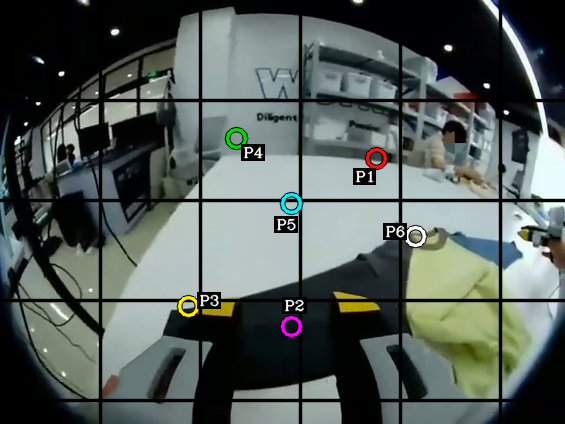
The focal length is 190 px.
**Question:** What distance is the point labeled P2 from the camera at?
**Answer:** Around 6.5 inches.

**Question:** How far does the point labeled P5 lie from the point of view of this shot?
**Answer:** The camera is 16.4 inches from the point labeled P5.

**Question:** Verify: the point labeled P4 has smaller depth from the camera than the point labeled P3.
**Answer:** no

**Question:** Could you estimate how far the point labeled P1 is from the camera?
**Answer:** Close to 99.5 inches.

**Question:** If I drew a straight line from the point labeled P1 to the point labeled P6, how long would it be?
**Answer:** Roughly 103.3 inches.

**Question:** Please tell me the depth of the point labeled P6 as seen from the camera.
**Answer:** Close to 12.0 inches.

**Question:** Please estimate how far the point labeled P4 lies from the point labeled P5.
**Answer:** Approximately 85.7 inches.

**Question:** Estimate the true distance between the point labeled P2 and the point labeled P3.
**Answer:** It comes to 4.7 inches.

